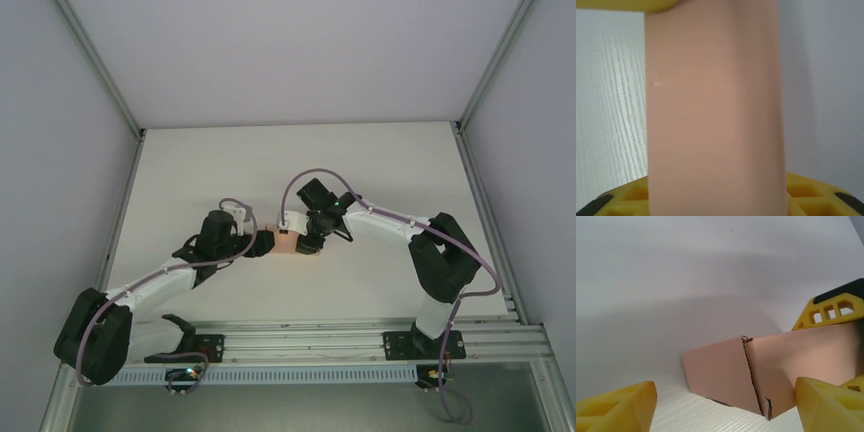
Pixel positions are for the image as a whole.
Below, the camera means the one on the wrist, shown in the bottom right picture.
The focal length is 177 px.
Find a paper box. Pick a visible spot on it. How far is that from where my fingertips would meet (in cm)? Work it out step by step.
Where the fingertips would meet: pixel (722, 389), depth ≈ 9.3 cm
Paper box: pixel (720, 373), depth ≈ 11.4 cm
Ahead = object depth - fingertip depth = 11.4 - 9.3 = 2.1 cm
Right of the fingertips ≈ -0.1 cm
Down from the fingertips ≈ -0.2 cm
Distance = √(ahead² + right² + down²) = √(2.1² + (-0.1)² + (-0.2)²) = 2.1 cm
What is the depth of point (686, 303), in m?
0.193
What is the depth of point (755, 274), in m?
0.262
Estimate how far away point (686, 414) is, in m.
0.160
